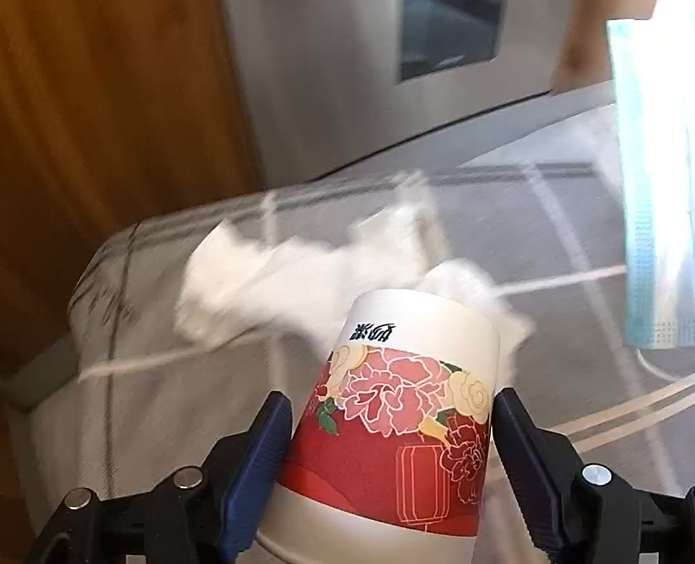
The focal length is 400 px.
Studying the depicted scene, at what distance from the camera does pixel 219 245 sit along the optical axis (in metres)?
0.25

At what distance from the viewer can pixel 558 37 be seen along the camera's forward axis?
0.55 m

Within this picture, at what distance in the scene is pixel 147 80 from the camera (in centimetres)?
30.4

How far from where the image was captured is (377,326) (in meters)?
0.11

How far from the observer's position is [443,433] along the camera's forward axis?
0.09 meters

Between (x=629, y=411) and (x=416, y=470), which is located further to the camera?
(x=629, y=411)

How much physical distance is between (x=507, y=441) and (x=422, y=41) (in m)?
0.50

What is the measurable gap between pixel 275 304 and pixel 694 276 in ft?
0.70

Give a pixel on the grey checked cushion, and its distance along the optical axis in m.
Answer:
(198, 428), 0.240 m

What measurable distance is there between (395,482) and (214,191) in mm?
434

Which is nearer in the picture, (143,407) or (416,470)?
(416,470)

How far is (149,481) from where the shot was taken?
21.9 centimetres

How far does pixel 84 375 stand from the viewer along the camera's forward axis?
26.1 cm

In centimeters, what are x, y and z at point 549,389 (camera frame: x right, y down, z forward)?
(13.6, 7.2, 23.8)

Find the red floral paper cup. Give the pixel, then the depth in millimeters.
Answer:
(393, 447), 87 millimeters

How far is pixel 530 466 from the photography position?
7.2cm

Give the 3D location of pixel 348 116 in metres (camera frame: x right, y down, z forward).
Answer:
(-0.002, -0.212, 0.481)

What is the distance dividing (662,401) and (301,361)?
26.8cm

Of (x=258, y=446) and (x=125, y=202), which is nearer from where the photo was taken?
(x=258, y=446)
